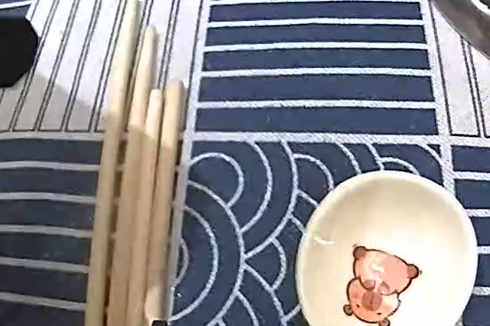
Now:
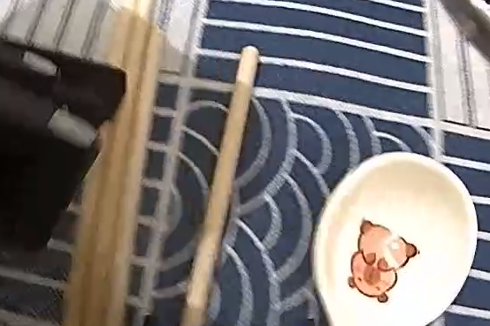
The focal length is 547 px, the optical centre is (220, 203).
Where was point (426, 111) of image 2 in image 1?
[434, 128]
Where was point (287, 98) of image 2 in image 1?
[287, 139]
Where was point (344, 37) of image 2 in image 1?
[342, 67]
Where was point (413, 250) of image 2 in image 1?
[415, 271]
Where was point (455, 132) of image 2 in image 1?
[464, 145]
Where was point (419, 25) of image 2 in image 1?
[420, 38]
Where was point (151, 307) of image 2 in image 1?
out of view
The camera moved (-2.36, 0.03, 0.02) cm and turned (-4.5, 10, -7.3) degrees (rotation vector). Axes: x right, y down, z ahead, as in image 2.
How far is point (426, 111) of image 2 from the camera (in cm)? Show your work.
Same point in image 1: (434, 128)
Lens distortion: too large to triangulate
Depth ≈ 15.0 cm
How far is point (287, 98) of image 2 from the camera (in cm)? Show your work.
Same point in image 1: (287, 139)
Lens distortion: small
Corrected for the turn = (287, 139) rotated by (4.5, -10, 7.3) degrees = (202, 99)
Parallax in x = 202 - 287 = -85 px
Pixels from centre = 202 - 220 = -18 px
Depth = (focal length * move right - pixels from centre * move ahead) / parallax = (547 * (-2.36) - (-18) * 0.02) / (-85) = (-1290.92 - (-0.36)) / (-85) = -1290.56 / (-85) = 15.2 cm
